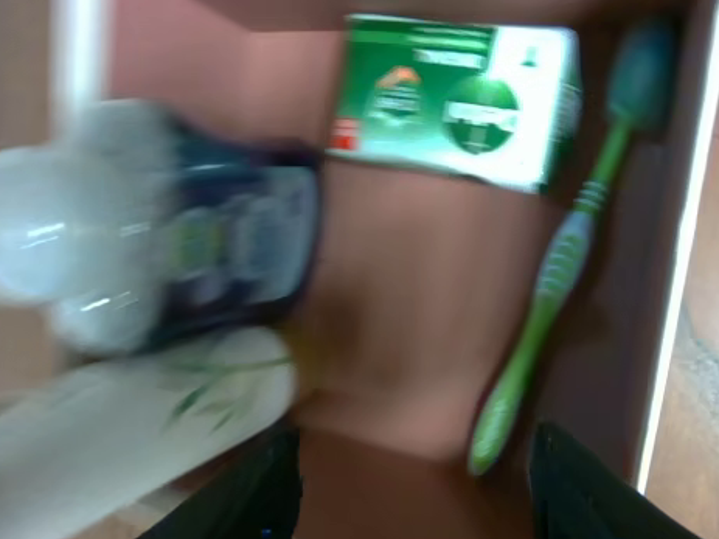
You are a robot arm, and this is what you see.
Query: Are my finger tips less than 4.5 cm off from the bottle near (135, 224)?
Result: no
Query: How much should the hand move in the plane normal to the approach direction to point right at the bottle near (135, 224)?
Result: 7.3 cm to the left; 2.2 cm up
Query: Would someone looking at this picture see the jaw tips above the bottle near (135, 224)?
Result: no
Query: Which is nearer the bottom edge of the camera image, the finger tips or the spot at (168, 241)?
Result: the finger tips
